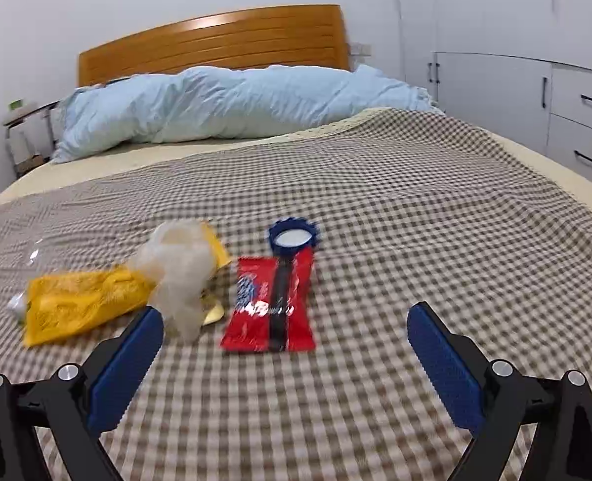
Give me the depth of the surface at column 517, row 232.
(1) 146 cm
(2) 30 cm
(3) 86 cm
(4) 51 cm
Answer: 2
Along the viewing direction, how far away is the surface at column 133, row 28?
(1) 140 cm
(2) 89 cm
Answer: 1
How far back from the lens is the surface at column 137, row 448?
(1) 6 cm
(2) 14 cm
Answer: 2
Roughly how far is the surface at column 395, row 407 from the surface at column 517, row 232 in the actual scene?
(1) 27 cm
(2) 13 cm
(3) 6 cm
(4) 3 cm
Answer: 1
